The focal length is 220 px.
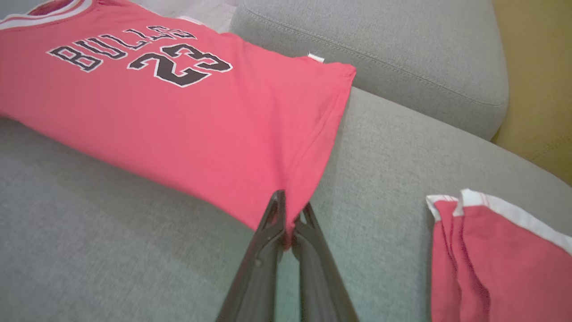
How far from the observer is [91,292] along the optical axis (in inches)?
5.18

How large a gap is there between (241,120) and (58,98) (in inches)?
5.74

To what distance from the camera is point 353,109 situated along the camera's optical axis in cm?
24.9

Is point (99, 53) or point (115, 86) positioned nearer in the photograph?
point (115, 86)

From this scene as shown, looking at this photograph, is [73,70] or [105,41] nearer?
[73,70]

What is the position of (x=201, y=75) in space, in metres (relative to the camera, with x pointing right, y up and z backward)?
(-0.080, 0.097, -0.207)

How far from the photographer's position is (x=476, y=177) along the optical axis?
0.748ft

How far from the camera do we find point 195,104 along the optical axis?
0.185 metres

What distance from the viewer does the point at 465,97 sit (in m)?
0.362

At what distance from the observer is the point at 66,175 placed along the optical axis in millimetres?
162

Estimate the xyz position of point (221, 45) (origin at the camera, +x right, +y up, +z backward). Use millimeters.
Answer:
(-73, 150, -246)

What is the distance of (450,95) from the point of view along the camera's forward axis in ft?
1.191

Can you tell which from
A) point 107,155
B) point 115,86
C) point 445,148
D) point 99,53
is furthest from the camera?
point 445,148

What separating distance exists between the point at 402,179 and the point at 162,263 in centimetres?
20.6

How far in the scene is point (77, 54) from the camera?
0.660 ft

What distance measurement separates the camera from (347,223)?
17.3 cm

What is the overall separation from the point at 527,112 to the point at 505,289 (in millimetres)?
425

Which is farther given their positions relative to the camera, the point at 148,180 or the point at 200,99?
the point at 200,99

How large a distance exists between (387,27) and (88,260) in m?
0.504

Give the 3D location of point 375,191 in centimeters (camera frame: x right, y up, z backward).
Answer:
(7.8, -1.1, -19.1)

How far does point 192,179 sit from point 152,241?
0.167 feet

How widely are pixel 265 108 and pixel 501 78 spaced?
0.472 metres

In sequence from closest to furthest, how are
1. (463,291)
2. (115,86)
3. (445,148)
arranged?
(463,291) < (115,86) < (445,148)
